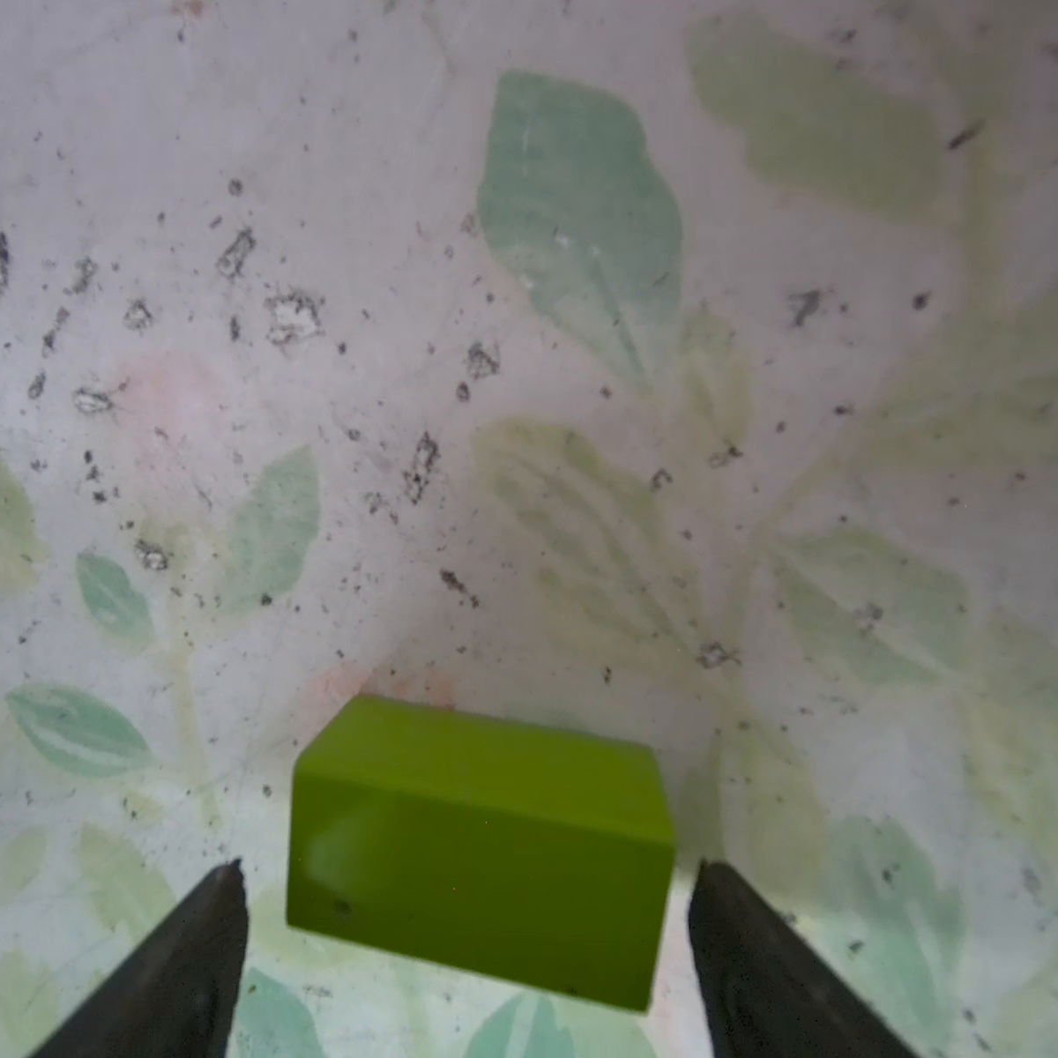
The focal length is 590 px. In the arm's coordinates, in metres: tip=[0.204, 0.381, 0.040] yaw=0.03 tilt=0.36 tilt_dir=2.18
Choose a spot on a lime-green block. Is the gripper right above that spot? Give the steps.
Lime-green block: pixel (477, 852)
Where the gripper would land: (465, 892)
Error right in the picture ≈ 0.002 m
Error up in the picture ≈ 0.007 m
Picture right, in the arm's axes = (cos(yaw), sin(yaw)) = (cos(0.03), sin(0.03)) = (1.000, 0.030)
Picture up, in the arm's axes = (-sin(yaw), cos(yaw)) = (-0.030, 1.000)
Move = error right × picture right + error up × picture up = 0.002 × (1.000, 0.030) + 0.007 × (-0.030, 1.000) = (0.002, 0.007) m
Target = tip + move = (0.204, 0.381) + (0.002, 0.007) = (0.206, 0.388) m
Length of the move = √(0.002² + 0.007²) = 0.007 m
Lined up (within 0.02 m)? 0.007 < 0.02, so yes
